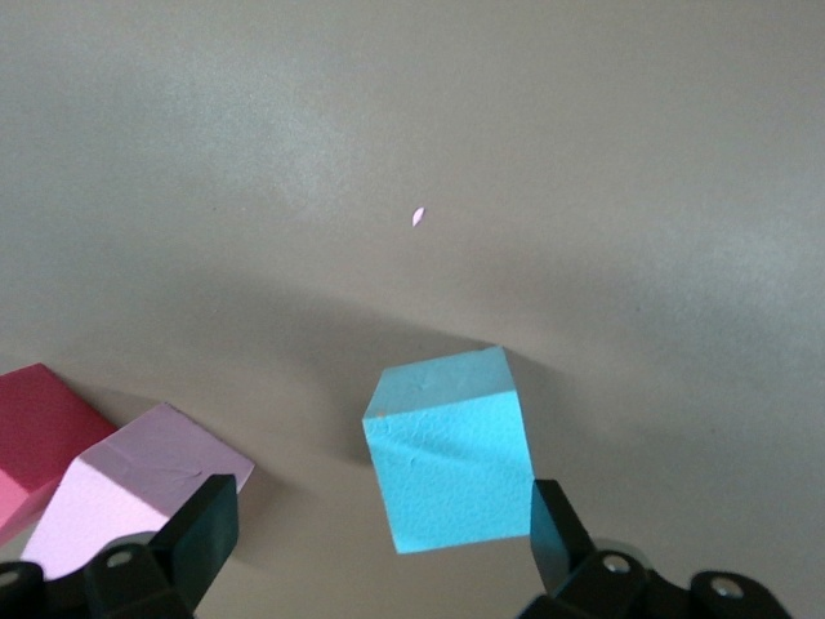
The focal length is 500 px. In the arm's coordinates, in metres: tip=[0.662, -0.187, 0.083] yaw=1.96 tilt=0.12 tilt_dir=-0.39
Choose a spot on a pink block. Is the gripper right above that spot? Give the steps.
Pink block: pixel (124, 486)
Going straight down, the gripper lands at: (395, 466)
Gap right in the picture ≈ -0.115 m
Gap up in the picture ≈ -0.014 m
Picture right, in the arm's axes = (cos(yaw), sin(yaw)) = (cos(1.96), sin(1.96)) = (-0.379, 0.925)
Picture up, in the arm's axes = (-sin(yaw), cos(yaw)) = (-0.925, -0.379)
Move = gap right × picture right + gap up × picture up = -0.115 × (-0.379, 0.925) + (-0.014) × (-0.925, -0.379) = (0.057, -0.101) m
New position = tip + move = (0.662, -0.187) + (0.057, -0.101) = (0.719, -0.288) m
Distance to move = √(0.057² + (-0.101)²) = 0.116 m
Lined up (within 0.02 m)? 0.116 ≥ 0.02, so no
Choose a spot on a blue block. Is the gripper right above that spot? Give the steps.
Blue block: pixel (442, 419)
Going straight down, the gripper lands at: (395, 466)
Gap right in the picture ≈ 0.017 m
Gap up in the picture ≈ 0.019 m
Picture right, in the arm's axes = (cos(yaw), sin(yaw)) = (cos(1.96), sin(1.96)) = (-0.379, 0.925)
Picture up, in the arm's axes = (-sin(yaw), cos(yaw)) = (-0.925, -0.379)
Move = gap right × picture right + gap up × picture up = 0.017 × (-0.379, 0.925) + 0.019 × (-0.925, -0.379) = (-0.024, 0.009) m
New position = tip + move = (0.662, -0.187) + (-0.024, 0.009) = (0.638, -0.178) m
Distance to move = √((-0.024)² + 0.009²) = 0.026 m
Lined up (within 0.02 m)? 0.026 ≥ 0.02, so no
